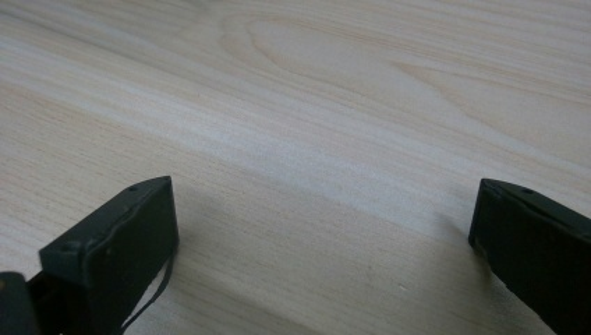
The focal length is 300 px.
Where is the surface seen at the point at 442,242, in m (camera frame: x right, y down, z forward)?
(0.048, 0.024, 0.097)

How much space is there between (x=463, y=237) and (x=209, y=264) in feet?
0.27

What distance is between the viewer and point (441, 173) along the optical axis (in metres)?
0.11

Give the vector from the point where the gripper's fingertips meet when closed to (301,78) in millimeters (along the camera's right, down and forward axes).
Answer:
(-6, -44, 17)

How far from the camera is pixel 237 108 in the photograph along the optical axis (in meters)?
0.12

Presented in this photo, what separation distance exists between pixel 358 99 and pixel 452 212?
55 millimetres

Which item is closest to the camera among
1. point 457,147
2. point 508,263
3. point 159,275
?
point 508,263

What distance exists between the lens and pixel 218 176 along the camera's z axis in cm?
10.8

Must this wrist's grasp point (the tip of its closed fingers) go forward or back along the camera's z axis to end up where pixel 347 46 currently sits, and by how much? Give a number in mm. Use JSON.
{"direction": "forward", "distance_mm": 25}

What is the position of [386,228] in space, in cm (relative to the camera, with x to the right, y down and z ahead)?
(3.0, 2.0, 9.9)

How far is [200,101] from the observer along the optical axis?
124 mm

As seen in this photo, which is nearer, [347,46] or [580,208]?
[580,208]

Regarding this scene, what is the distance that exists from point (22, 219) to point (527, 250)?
0.15 metres

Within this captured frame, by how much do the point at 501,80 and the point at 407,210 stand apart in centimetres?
7.6

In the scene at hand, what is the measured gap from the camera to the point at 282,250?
9.6 centimetres

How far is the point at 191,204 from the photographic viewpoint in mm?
103

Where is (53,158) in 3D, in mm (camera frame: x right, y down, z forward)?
(-90, -3, 112)

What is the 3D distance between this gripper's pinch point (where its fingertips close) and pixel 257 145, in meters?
0.03

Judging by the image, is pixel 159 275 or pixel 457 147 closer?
pixel 159 275

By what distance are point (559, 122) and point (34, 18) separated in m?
0.24

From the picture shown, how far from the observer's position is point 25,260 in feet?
0.31

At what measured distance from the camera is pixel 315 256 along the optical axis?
0.313ft

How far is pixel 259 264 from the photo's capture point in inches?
3.71

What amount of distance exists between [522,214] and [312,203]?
58 millimetres

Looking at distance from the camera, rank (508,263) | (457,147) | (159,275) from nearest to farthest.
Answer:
(508,263) < (159,275) < (457,147)

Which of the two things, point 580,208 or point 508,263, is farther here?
point 580,208

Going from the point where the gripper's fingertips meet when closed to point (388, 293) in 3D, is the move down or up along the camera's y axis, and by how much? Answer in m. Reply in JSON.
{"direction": "down", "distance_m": 0.031}
